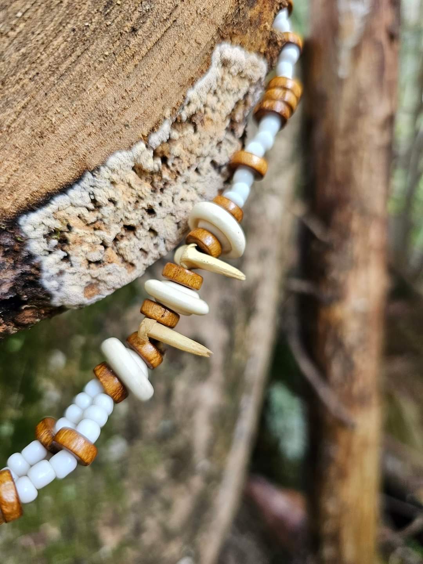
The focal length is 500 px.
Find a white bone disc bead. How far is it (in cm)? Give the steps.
Location: (127, 368)
Opposite edges: (106, 339), (148, 398)
Span in pixels = √((148 - 106)² + (398 - 339)²) = 72 px
True span ≈ 1.3 cm
Distance from the camera = focal length · true span / span in pixels = 500 · 1.3 / 72 = 9.0 cm
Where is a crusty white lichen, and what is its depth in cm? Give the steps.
Location: (145, 190)
Opposite edges: (48, 291), (265, 64)
Span in pixels = √((265 - 48)² + (291 - 64)²) = 314 px
True span ≈ 5.9 cm
Distance from the camera = focal length · true span / span in pixels = 500 · 5.9 / 314 = 9.4 cm
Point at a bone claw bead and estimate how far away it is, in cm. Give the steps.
Location: (170, 338)
Opposite edges: (139, 325), (212, 353)
Span in pixels = √((212 - 139)² + (353 - 325)²) = 78 px
True span ≈ 1.4 cm
Distance from the camera = focal length · true span / span in pixels = 500 · 1.4 / 78 = 9.0 cm
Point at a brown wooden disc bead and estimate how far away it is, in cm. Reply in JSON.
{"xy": [75, 445], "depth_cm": 8.7}
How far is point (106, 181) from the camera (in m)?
0.089
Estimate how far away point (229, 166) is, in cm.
10.3
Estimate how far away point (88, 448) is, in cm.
8.8
